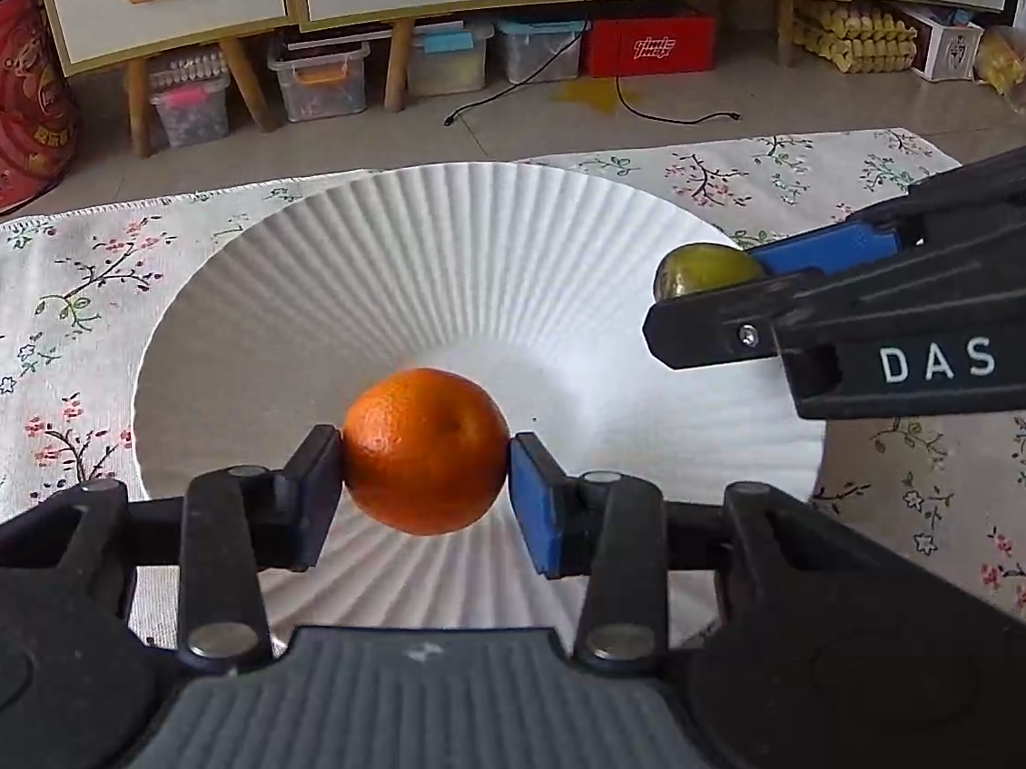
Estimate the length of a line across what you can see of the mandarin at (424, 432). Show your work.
Real span ≈ 3.9 cm
Endpoints: (424, 368), (424, 535)
Span in pixels = 535 - 368 = 167 px
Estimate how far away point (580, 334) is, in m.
0.245
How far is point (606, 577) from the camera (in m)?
0.073
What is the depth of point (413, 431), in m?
0.145
